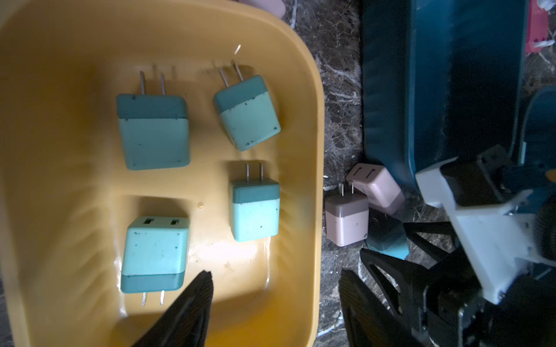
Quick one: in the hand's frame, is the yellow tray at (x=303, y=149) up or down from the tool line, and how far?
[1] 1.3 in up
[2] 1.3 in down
[1] 1.3 in up
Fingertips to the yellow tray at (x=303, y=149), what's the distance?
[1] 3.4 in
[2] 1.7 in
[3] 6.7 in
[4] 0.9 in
[1] 3.4 in
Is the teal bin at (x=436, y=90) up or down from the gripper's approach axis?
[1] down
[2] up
[2] up
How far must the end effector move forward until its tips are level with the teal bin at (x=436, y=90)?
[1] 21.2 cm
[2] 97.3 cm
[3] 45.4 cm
[1] 21.2 cm
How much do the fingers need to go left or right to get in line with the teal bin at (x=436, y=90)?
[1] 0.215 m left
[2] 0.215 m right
[2] 0.215 m right
